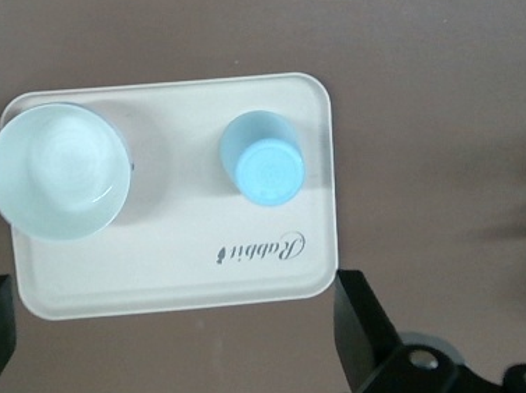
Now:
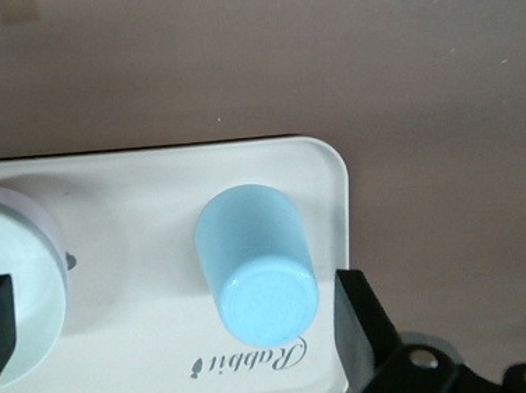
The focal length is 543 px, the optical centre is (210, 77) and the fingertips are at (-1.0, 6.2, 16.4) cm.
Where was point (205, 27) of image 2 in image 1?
out of view
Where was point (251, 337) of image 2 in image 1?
[258, 197]
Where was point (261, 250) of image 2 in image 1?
[264, 136]
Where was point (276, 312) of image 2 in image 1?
[275, 178]
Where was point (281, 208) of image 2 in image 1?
[281, 122]
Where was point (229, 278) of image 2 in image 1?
[241, 154]
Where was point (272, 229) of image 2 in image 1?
[273, 128]
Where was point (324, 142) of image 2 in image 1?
[311, 77]
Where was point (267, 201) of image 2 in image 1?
[271, 118]
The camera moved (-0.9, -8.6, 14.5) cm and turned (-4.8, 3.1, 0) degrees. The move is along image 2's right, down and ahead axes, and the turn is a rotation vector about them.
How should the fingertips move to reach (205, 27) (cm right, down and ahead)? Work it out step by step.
Same point in image 1: out of view, so can't triangulate
Depth ≈ 35.2 cm
Right of the camera = (x - centre x) · depth / focal length = (205 - 210) · 35.2 / 543 = -0.3 cm
Down from the camera = (y - centre y) · depth / focal length = (27 - 77) · 35.2 / 543 = -3.2 cm
Offset = (right, down, depth) - fingertips = (-0.3, -3.2, 35.2) - (-1.0, 6.2, 16.4) = (0.7, -9.4, 18.8) cm
If I closed now, would that point be between the fingertips? no
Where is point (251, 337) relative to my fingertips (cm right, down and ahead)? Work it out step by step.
Same point in image 1: (258, 197)
Lens distortion: small
Without the rotation = (258, 197) rotated by (4.8, -3.1, 0) degrees = (228, 150)
Disparity in y = 150 - 337 = -187 px
Pixels from centre = 150 - 77 = 73 px
Depth = (focal length · move down - pixels from centre · move ahead) / disparity = (543 · (-8.6) - 73 · 14.5) / (-187) = (-4669.8 - 1058.5) / (-187) = -5728.3 / (-187) = 30.6 cm
Right of the camera = (x - centre x) · depth / focal length = (251 - 210) · 30.6 / 543 = 2.3 cm
Down from the camera = (y - centre y) · depth / focal length = (337 - 77) · 30.6 / 543 = 14.7 cm
Offset = (right, down, depth) - fingertips = (2.3, 14.7, 30.6) - (-1.0, 6.2, 16.4) = (3.3, 8.5, 14.2) cm
If I closed now, would that point be between the fingertips? no
